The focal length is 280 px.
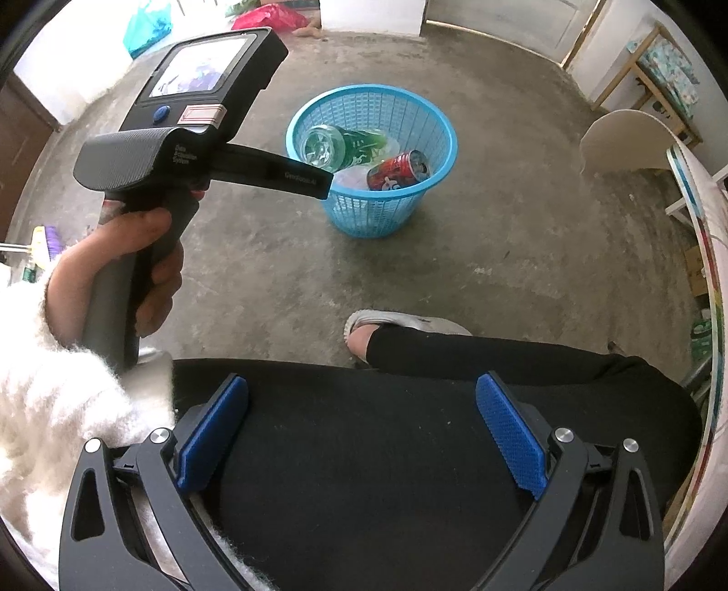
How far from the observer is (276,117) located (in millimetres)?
606

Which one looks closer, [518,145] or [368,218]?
[368,218]

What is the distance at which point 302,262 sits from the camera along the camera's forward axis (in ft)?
1.727

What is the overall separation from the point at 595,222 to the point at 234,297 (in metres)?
0.957

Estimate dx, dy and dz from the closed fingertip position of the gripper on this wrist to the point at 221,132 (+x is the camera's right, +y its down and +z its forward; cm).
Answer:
(-6.7, -11.7, -2.5)

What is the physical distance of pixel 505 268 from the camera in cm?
53.7

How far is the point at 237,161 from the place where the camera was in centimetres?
11.3

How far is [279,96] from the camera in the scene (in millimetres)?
626

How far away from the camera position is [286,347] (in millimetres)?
495

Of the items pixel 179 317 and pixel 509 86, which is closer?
pixel 179 317

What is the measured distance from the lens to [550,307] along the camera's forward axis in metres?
0.523

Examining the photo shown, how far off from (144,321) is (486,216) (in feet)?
2.052

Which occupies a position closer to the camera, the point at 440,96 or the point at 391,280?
the point at 391,280

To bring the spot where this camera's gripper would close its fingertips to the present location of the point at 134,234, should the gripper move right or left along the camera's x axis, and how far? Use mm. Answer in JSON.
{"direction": "left", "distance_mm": 98}

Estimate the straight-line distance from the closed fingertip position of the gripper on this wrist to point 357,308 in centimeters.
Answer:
38.4

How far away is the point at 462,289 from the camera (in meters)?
0.525

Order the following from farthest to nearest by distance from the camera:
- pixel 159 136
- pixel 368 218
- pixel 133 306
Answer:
pixel 368 218 → pixel 133 306 → pixel 159 136

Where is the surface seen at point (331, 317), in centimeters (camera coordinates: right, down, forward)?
(-5.2, 2.9, 50.8)

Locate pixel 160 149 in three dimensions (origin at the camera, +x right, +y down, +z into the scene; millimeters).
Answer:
(-72, -55, 71)

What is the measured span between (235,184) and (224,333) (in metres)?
0.339

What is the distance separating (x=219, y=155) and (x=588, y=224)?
860 mm

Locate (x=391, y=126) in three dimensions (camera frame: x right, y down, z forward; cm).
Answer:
(5.6, -32.3, 44.4)

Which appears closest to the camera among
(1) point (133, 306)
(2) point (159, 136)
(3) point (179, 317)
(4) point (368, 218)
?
(2) point (159, 136)

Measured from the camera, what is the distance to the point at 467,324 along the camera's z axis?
1.678 ft

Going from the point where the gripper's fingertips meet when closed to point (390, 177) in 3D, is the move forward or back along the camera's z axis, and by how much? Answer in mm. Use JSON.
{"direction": "forward", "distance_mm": 257}

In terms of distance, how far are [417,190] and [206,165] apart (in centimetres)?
27.3

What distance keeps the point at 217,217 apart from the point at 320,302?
1.009 feet
